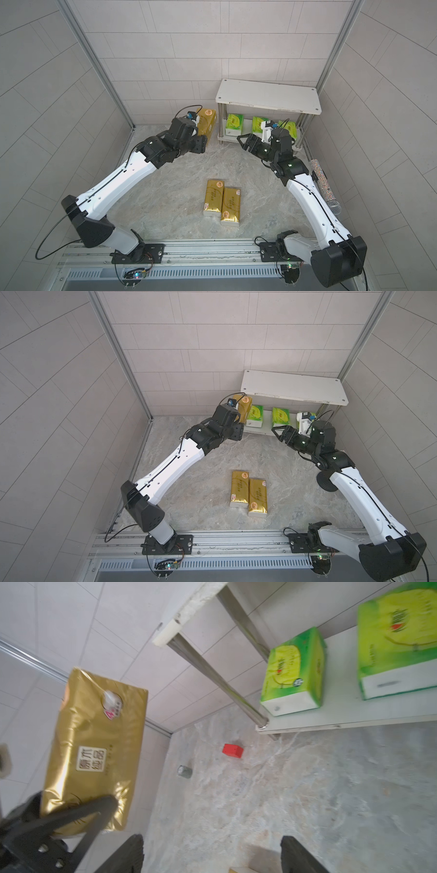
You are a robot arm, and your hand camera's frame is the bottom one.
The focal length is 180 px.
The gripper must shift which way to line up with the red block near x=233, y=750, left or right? right
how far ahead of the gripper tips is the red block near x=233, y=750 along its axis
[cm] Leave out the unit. 38.8
